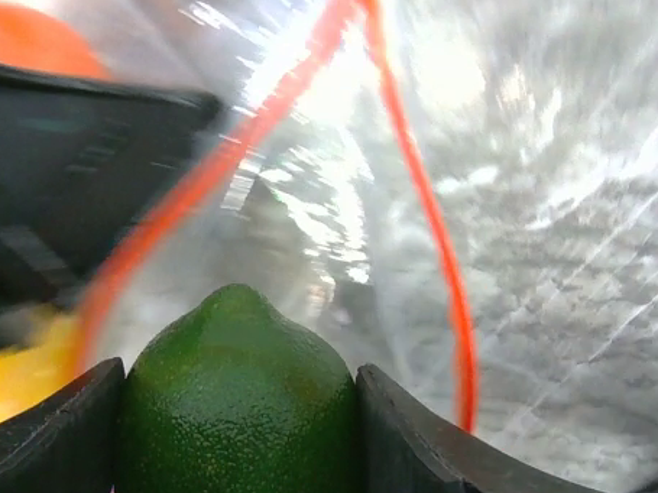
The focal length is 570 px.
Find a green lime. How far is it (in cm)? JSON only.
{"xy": [237, 461], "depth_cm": 11.5}
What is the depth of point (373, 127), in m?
0.179
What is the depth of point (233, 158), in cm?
20.6
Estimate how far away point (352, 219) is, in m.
0.190
